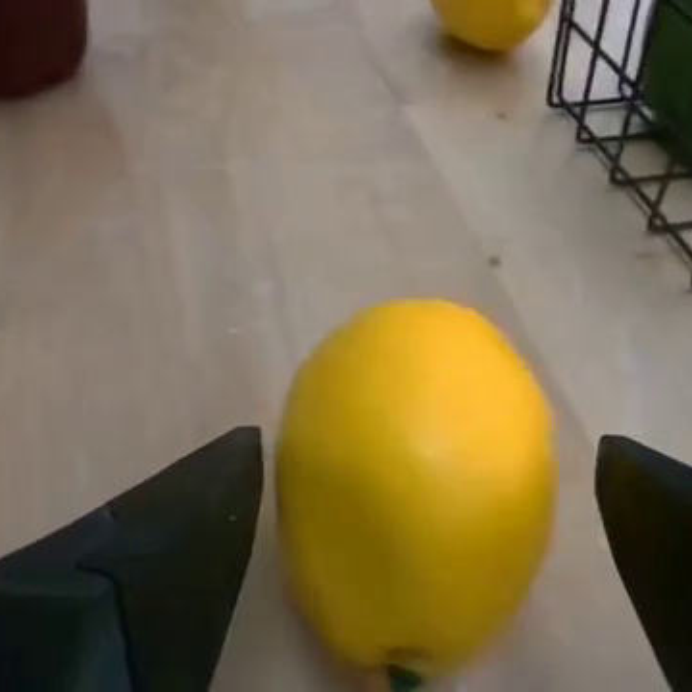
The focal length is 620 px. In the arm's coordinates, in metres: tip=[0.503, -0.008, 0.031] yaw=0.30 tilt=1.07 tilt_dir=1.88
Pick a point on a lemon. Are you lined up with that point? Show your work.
Lemon: pixel (416, 452)
Where the gripper would land if lowered vertically: (438, 456)
Offset right in the image ≈ -0.005 m
Offset up in the image ≈ -0.010 m
Image right, in the arm's axes = (cos(yaw), sin(yaw)) = (cos(0.30), sin(0.30)) = (0.955, 0.296)
Image up, in the arm's axes = (-sin(yaw), cos(yaw)) = (-0.296, 0.955)
Move = offset right * image right + offset up * image up = -0.005 * (0.955, 0.296) + (-0.010) * (-0.296, 0.955) = (-0.002, -0.011) m
New position = tip + move = (0.503, -0.008) + (-0.002, -0.011) = (0.501, -0.019) m
Length of the move = sqrt((-0.002)^2 + (-0.011)^2) = 0.011 m
Lined up (within 0.02 m)? 0.011 < 0.02, so yes
